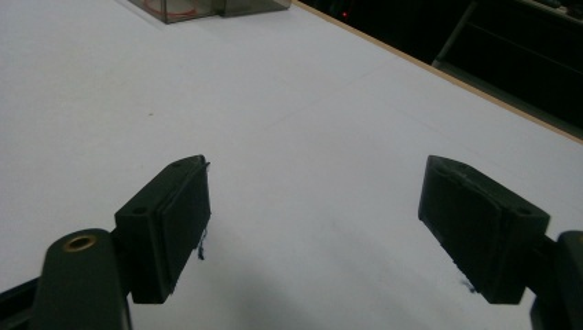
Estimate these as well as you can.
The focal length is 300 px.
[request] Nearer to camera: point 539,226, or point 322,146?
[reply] Point 539,226.
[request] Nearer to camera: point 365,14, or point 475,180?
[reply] Point 475,180.
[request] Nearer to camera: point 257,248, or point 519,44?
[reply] Point 257,248.
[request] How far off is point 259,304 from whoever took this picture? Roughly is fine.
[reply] 122 millimeters.
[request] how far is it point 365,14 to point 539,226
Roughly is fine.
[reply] 1841 millimeters.
